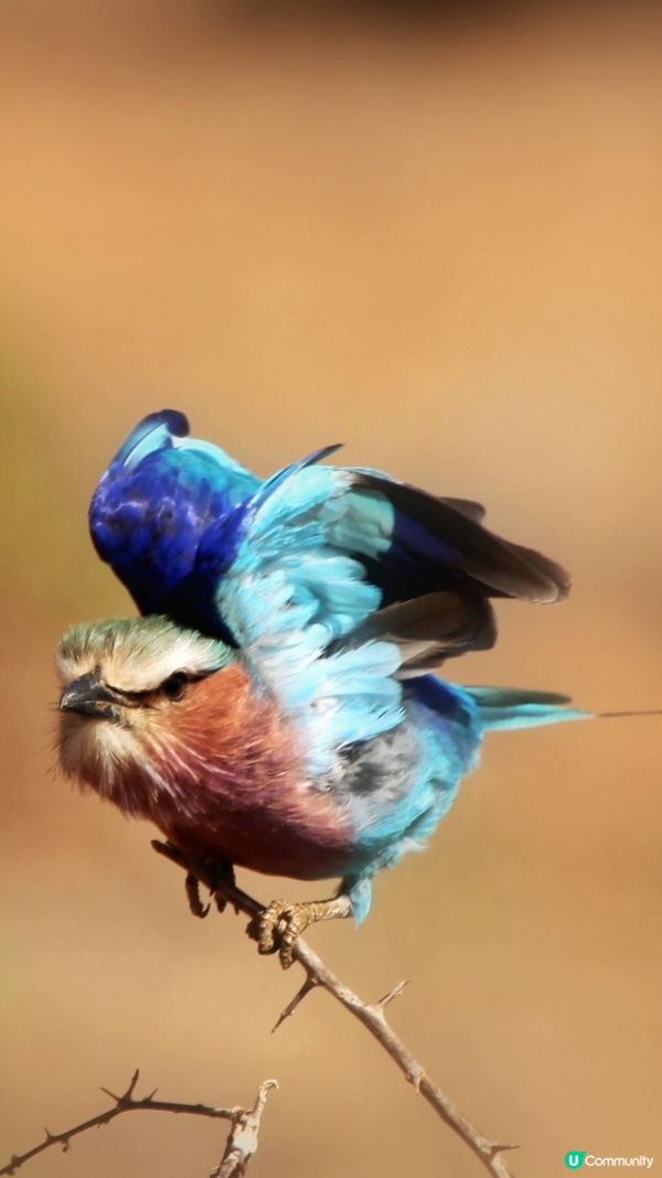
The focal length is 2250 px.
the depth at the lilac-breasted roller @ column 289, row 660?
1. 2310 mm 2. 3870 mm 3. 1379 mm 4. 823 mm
4. 823 mm
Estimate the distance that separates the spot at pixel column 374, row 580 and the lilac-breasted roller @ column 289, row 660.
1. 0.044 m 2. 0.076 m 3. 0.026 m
1. 0.044 m
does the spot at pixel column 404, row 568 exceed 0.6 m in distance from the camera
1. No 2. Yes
2. Yes
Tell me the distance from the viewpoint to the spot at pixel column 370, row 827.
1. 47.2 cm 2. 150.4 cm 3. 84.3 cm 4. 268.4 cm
3. 84.3 cm
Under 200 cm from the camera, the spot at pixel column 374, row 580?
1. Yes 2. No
1. Yes
